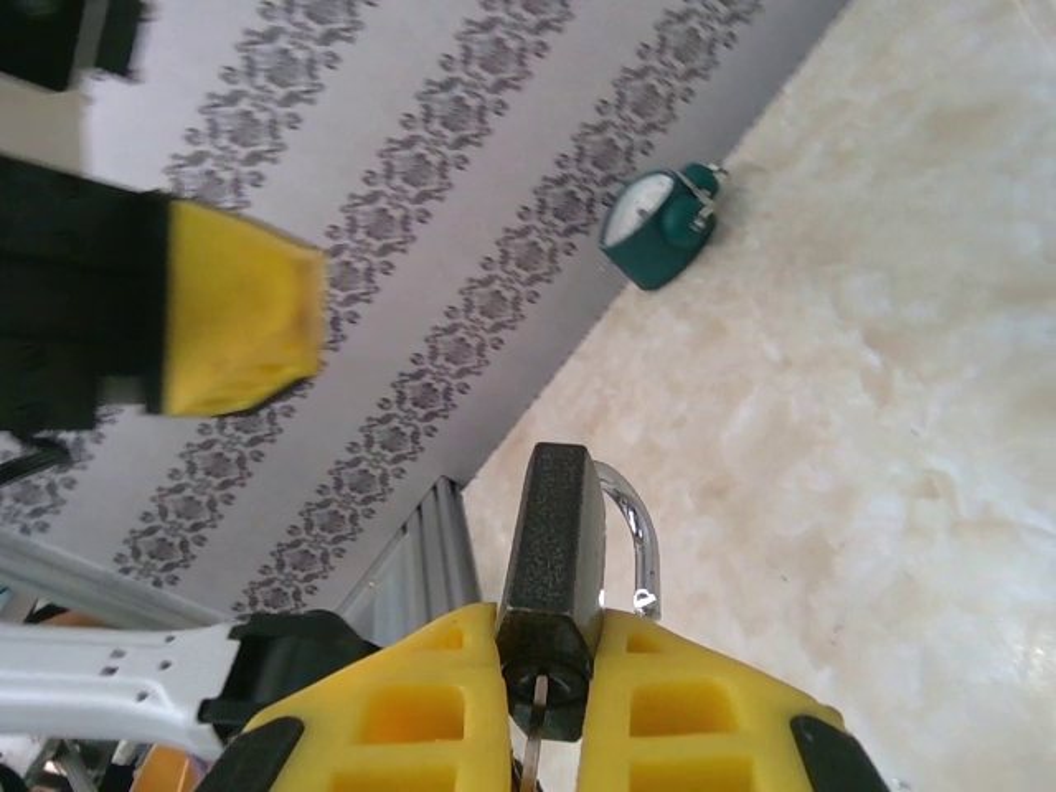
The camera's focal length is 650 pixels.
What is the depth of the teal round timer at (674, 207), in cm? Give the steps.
True span: about 10.7 cm
Edges: (618, 264), (717, 165)
Apparent span = sqrt((717 - 618)^2 + (264 - 165)^2) = 140 px
Distance from the camera = focal length * true span / apparent span = 650 * 10.7 / 140 = 49.7 cm
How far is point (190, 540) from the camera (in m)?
0.688
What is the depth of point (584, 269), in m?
0.657
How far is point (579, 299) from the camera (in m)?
0.668
